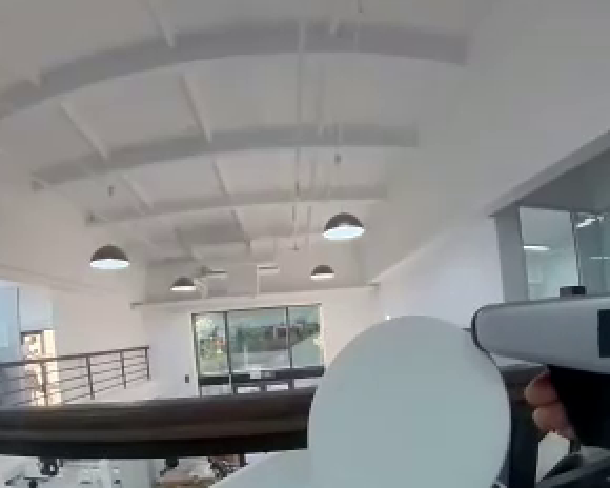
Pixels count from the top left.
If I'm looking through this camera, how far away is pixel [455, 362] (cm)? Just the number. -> 14.7
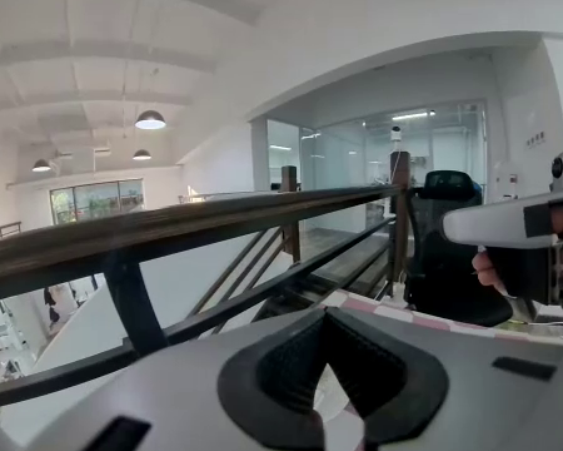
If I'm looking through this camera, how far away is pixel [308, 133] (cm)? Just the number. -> 397.3
